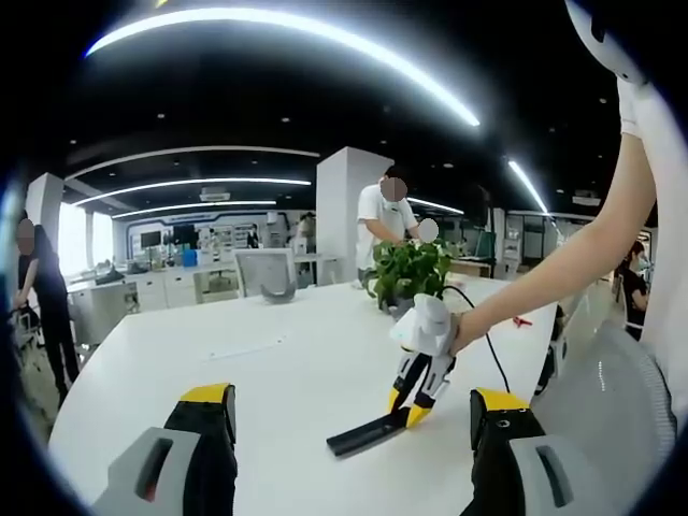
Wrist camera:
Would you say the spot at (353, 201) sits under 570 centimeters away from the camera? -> Yes
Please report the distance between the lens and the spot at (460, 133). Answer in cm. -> The depth is 251.5 centimeters.
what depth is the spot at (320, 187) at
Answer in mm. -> It's roughly 3586 millimeters from the lens.
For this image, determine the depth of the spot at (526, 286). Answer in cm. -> I'd say 23.9 centimeters.
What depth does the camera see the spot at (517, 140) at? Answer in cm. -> Estimated at 223.4 centimeters.
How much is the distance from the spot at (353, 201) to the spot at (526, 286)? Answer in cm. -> Around 311.2 centimeters.
